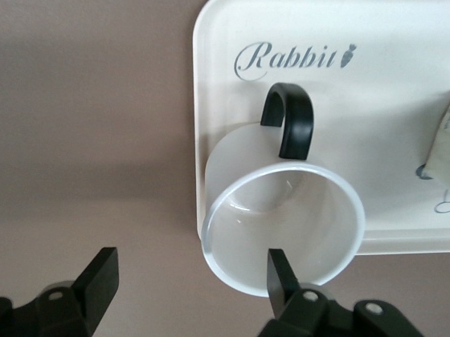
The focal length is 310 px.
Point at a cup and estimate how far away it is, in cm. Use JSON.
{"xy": [272, 197], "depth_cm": 26.9}
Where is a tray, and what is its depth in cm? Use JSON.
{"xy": [375, 53], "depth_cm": 22.5}
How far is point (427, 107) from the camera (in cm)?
24.3
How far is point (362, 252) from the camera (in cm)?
28.9
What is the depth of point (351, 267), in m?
0.309
